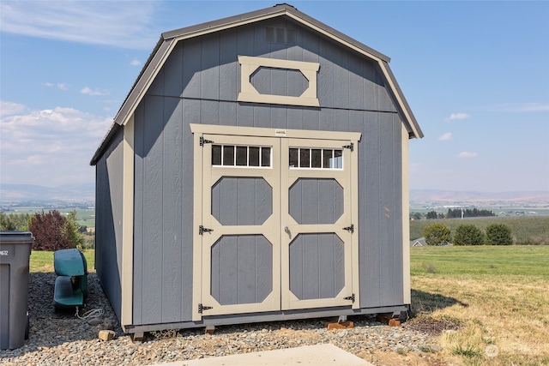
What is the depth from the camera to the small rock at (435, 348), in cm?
556.6
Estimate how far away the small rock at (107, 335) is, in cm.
575.8
